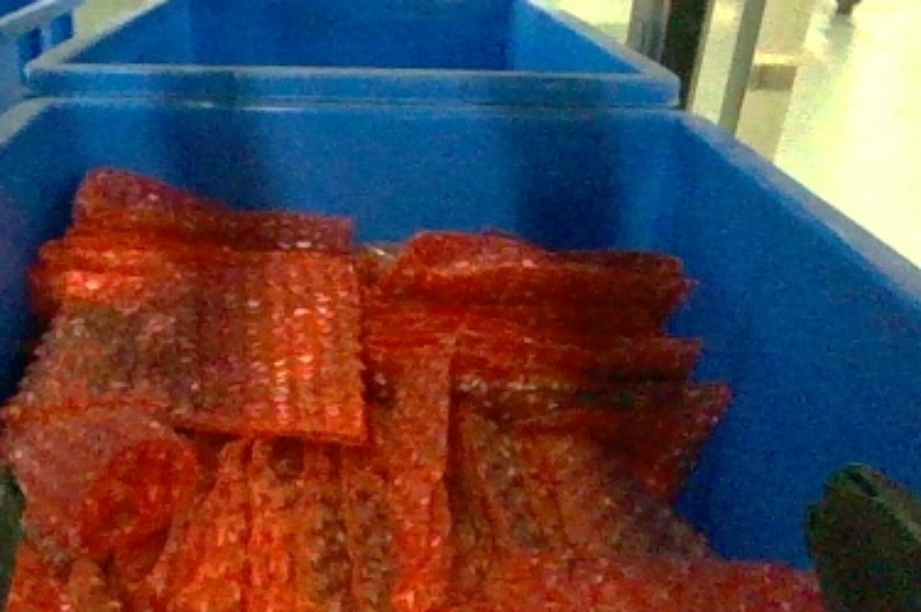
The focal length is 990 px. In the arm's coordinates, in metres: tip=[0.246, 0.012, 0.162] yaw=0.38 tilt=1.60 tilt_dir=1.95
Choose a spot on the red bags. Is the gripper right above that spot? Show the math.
Red bags: at (353, 500)
Spot straight below the gripper: below the image
Gap right in the image ≈ 0.001 m
Gap up in the image ≈ 0.184 m
Image right, in the arm's axes = (cos(yaw), sin(yaw)) = (cos(0.38), sin(0.38)) = (0.929, 0.371)
Image up, in the arm's axes = (-sin(yaw), cos(yaw)) = (-0.371, 0.929)
Move = gap right * image right + gap up * image up = 0.001 * (0.929, 0.371) + 0.184 * (-0.371, 0.929) = (-0.067, 0.171) m
Goal = tip + move = (0.246, 0.012) + (-0.067, 0.171) = (0.179, 0.183) m
Distance to move = sqrt((-0.067)^2 + 0.171^2) = 0.184 m
Lined up (within 0.02 m)? 0.184 >= 0.02, so no
